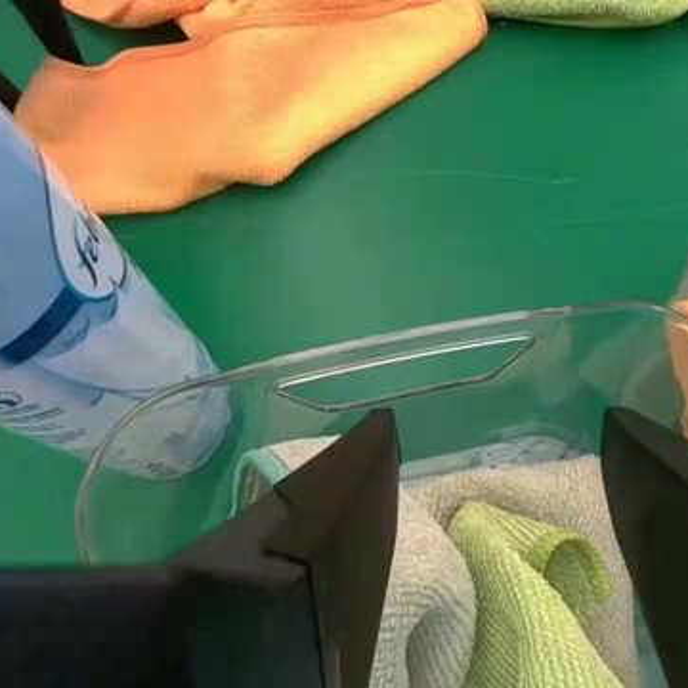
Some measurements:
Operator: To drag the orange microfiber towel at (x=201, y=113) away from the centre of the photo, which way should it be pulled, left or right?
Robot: left
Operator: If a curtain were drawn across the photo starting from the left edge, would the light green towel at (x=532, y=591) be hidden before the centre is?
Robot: no
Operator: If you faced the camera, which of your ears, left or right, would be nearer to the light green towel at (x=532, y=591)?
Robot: left
